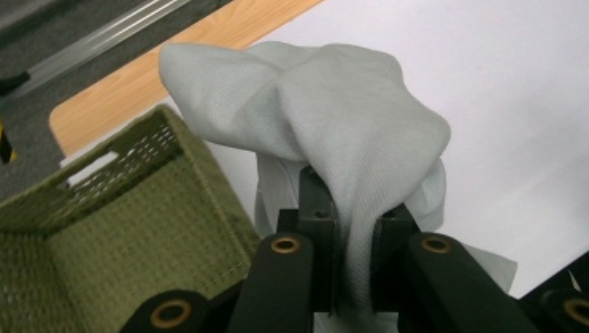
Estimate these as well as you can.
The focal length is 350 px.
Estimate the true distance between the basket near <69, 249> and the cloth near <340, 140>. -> Approx. 50.9 cm.
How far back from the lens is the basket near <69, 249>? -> Approx. 47.1 cm.
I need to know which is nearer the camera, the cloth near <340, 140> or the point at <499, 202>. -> The cloth near <340, 140>.
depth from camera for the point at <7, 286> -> Approx. 38.1 cm.
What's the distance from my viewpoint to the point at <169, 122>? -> Approx. 38.0 cm.
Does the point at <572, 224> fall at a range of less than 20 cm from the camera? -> No.
